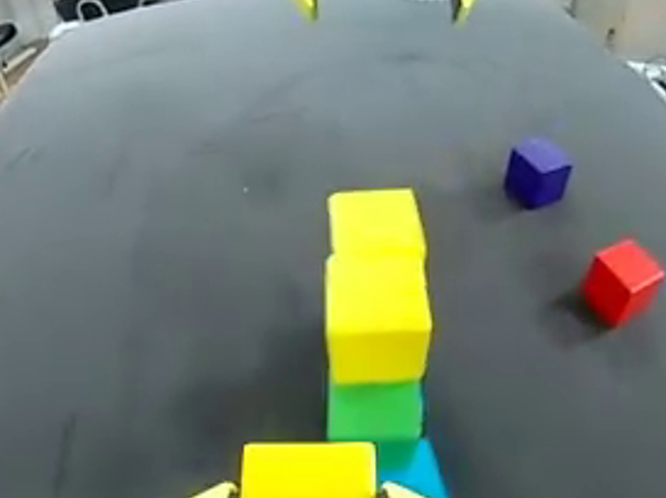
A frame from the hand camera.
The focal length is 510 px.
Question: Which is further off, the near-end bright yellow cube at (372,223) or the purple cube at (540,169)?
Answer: the purple cube

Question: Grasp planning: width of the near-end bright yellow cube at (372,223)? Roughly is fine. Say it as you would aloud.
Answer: three centimetres

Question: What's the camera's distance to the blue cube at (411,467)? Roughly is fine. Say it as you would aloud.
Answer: eighteen centimetres

